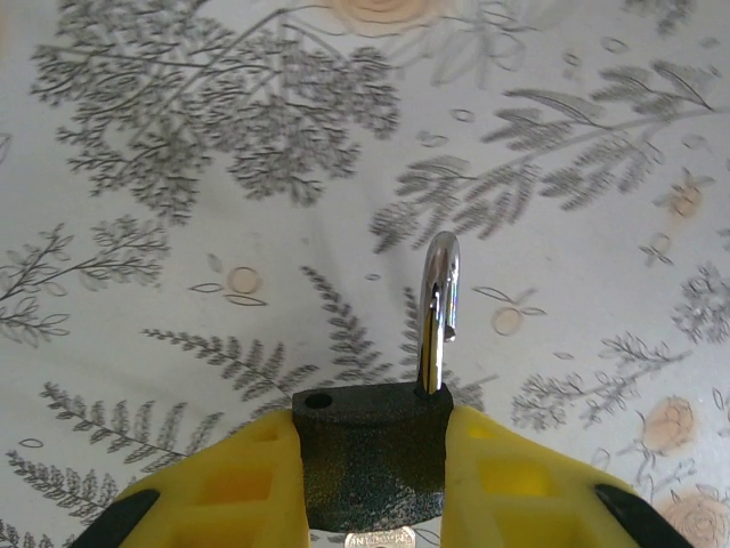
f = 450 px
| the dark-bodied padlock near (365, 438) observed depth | 8.2 cm |
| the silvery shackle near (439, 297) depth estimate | 10.1 cm |
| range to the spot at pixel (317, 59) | 11.1 cm |
